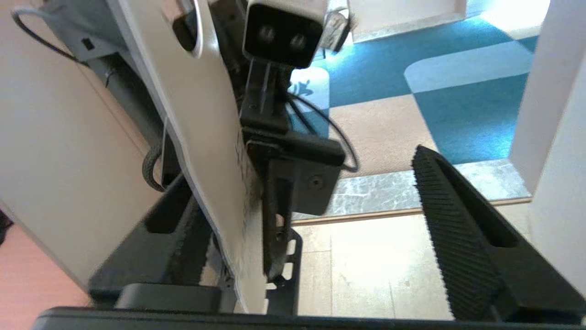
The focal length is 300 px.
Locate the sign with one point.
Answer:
(206, 137)

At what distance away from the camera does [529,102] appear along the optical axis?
1.014m

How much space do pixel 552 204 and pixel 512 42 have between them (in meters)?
1.635

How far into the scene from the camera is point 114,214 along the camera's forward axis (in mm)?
699

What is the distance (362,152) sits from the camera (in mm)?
1526

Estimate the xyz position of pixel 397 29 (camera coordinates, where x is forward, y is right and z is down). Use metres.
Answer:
(2.625, 0.935, -1.226)

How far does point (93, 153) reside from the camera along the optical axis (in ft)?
2.150

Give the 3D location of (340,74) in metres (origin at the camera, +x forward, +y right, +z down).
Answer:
(2.320, 0.375, -0.729)

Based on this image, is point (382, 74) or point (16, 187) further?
point (382, 74)

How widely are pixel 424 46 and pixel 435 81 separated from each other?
1.961 ft

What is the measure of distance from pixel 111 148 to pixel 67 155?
107 millimetres

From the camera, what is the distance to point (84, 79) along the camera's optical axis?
63.6 cm

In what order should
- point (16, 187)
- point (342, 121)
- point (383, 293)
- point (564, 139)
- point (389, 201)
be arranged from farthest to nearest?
point (342, 121) → point (389, 201) → point (383, 293) → point (564, 139) → point (16, 187)

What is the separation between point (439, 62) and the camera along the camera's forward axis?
202.3 cm

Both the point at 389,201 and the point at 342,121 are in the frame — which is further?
the point at 342,121

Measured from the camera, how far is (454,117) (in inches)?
60.93

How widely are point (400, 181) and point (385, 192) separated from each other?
0.289ft

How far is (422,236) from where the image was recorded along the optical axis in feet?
3.556
